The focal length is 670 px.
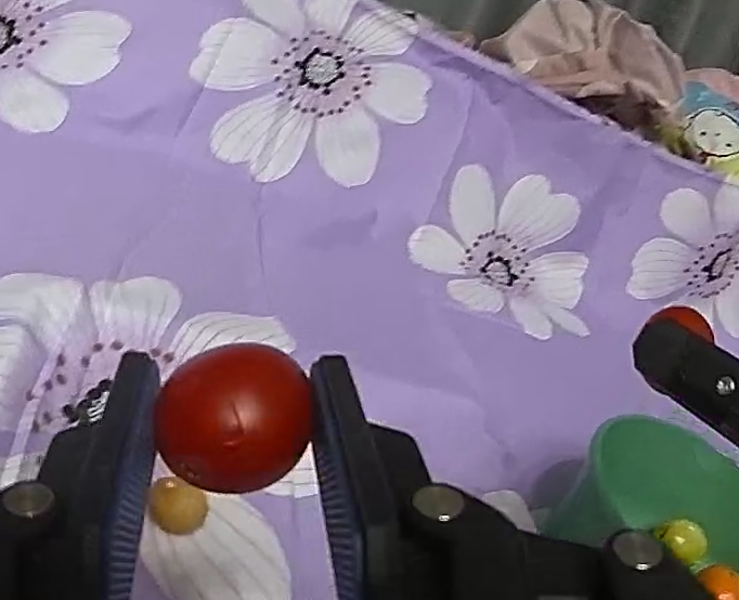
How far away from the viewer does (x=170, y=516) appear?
267 mm

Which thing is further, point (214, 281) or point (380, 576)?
point (214, 281)

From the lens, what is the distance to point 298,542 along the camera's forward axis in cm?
30.6

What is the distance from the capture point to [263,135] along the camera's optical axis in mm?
620

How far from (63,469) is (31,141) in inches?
19.84

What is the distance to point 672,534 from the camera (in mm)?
400

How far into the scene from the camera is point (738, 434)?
0.145 m

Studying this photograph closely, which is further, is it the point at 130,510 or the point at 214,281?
the point at 214,281

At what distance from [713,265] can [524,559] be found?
823mm

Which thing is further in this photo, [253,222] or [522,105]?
[522,105]

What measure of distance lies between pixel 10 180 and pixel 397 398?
31.6cm

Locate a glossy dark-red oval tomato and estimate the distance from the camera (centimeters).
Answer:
(231, 418), 10.8 centimeters

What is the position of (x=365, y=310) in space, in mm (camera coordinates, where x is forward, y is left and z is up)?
(516, 3, -8)

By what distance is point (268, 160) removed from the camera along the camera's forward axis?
62.6 cm

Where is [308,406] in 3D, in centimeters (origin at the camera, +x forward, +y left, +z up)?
(11.6, 1.0, -1.9)

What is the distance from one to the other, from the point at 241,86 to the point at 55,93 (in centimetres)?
17.8

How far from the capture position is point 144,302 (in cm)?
36.3

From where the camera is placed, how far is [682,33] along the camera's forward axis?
120.9 cm
